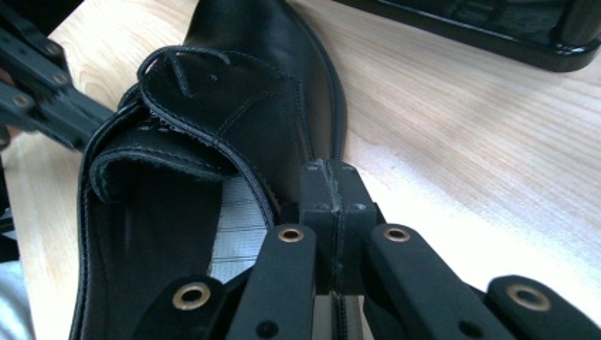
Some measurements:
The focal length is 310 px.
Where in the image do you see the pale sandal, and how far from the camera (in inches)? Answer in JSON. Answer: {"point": null, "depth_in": null}
